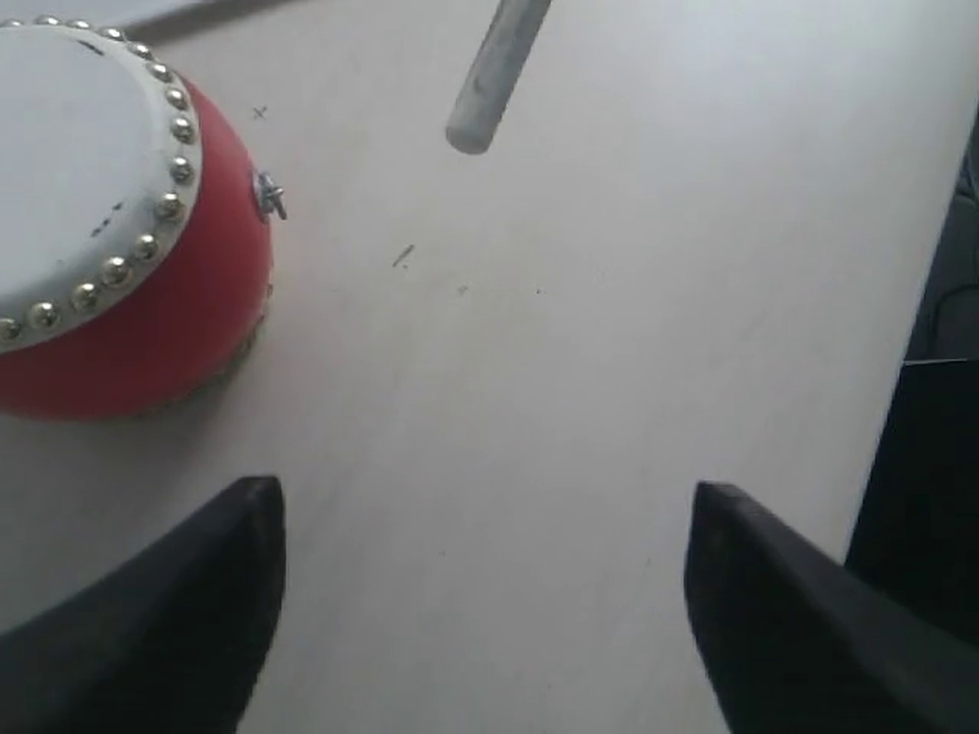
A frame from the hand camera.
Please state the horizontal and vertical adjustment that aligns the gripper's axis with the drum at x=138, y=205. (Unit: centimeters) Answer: left: 10.7 centimeters, up: 2.7 centimeters
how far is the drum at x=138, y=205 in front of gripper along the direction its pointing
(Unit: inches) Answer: approx. 5.0 inches
